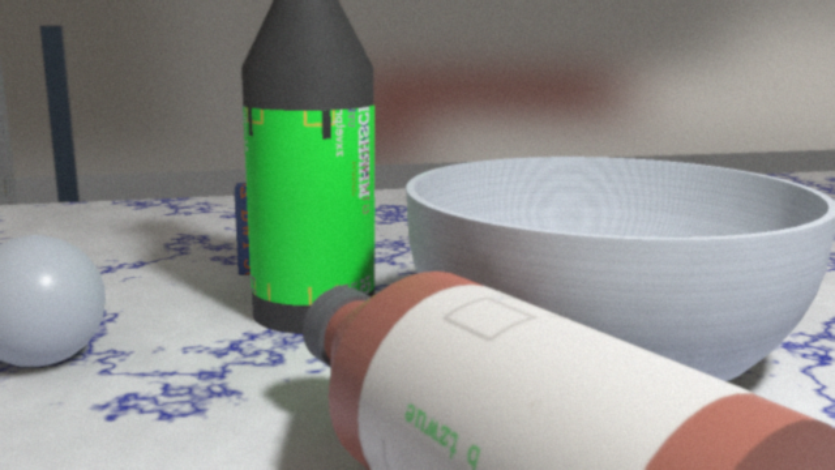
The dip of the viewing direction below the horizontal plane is 14 deg.
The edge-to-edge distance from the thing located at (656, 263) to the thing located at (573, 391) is 0.013 m.
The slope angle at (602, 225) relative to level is 73 deg.
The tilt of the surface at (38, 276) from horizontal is 52 deg.
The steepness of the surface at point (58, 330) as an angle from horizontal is 77 deg.
